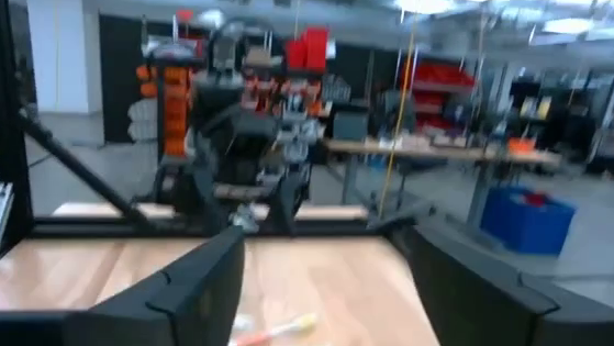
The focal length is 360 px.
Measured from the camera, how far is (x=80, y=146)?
12.670 ft

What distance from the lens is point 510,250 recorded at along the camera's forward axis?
2829mm

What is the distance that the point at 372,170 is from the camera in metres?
3.87

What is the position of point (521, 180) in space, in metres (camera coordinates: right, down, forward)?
(2.083, 0.077, 3.528)

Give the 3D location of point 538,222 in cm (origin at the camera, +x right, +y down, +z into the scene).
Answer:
(175.5, 37.7, 274.4)

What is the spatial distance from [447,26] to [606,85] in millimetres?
2232

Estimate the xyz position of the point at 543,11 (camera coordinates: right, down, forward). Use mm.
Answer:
(3306, -2266, 5115)

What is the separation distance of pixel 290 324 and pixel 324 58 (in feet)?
6.53

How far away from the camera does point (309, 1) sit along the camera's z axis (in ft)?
15.97

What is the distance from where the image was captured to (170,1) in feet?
14.67

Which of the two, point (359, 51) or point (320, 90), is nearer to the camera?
point (320, 90)

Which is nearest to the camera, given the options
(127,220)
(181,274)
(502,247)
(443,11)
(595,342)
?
(595,342)

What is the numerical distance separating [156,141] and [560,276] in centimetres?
302.7

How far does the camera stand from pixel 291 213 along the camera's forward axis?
1.316 ft

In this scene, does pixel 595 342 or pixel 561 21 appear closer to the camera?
pixel 595 342

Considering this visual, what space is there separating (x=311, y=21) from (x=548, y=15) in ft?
10.97

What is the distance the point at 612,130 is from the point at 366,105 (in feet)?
13.27

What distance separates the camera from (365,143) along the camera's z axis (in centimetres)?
243.4

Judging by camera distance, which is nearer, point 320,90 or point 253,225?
point 253,225

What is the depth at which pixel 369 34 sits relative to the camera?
508.8 cm

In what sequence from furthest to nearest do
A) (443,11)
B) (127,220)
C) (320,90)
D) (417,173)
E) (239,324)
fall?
(443,11) > (417,173) > (320,90) > (127,220) > (239,324)

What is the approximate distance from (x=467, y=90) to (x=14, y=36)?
5.45m

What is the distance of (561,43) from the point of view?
5.25 metres
